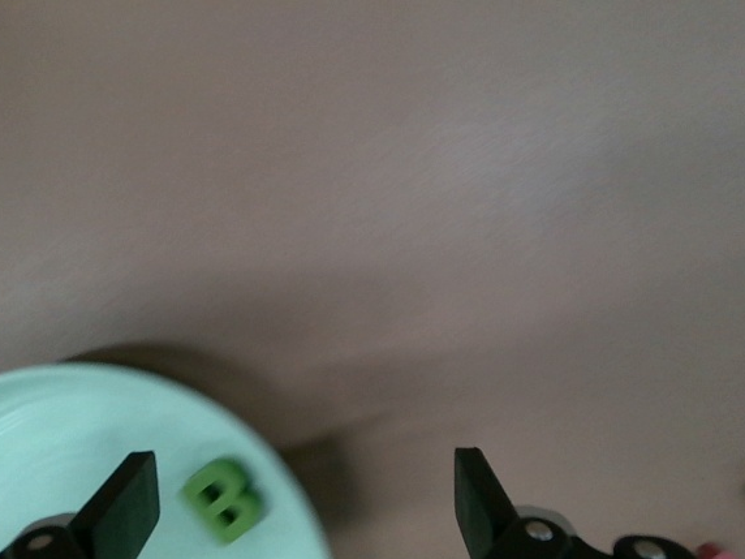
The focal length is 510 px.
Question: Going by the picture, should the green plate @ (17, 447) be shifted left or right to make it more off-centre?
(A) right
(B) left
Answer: (B) left

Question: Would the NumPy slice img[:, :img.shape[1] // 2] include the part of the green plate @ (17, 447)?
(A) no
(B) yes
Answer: (B) yes

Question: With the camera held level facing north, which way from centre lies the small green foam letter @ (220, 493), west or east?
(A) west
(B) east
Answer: (A) west

